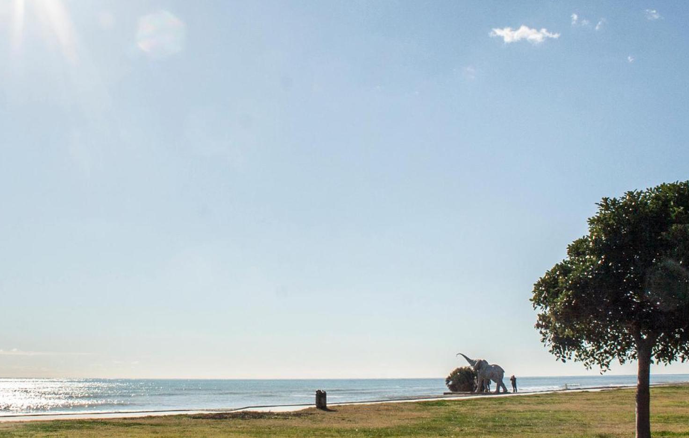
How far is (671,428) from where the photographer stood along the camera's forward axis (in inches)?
1046

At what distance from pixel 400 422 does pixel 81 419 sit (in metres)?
15.7

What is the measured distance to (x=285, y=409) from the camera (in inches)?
1715

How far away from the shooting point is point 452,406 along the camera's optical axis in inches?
1719

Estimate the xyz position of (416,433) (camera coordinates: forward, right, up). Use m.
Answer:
(26.91, 2.98, -8.76)

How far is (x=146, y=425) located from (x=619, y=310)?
68.8 ft

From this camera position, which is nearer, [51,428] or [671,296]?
[671,296]

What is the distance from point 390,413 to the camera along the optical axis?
3827 cm

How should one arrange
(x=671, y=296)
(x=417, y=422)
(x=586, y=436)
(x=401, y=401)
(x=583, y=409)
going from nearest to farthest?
1. (x=671, y=296)
2. (x=586, y=436)
3. (x=417, y=422)
4. (x=583, y=409)
5. (x=401, y=401)

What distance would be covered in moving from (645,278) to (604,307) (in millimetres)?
1561

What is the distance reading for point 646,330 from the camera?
21.0 metres

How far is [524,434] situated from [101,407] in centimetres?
5796

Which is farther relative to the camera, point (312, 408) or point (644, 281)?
point (312, 408)

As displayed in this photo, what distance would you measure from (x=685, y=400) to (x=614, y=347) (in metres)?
27.7

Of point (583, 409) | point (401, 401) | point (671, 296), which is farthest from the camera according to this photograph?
point (401, 401)

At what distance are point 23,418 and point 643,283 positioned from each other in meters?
29.9

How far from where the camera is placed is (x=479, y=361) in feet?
243

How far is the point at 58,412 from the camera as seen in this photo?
42980 millimetres

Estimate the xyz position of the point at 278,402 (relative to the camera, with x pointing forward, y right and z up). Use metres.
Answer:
(70.86, -7.09, -19.72)

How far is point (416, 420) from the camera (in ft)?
108

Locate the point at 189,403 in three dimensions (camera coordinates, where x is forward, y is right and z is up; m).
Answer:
(74.00, -17.31, -20.58)

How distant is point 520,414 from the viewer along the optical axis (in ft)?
118

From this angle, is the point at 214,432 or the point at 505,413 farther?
the point at 505,413
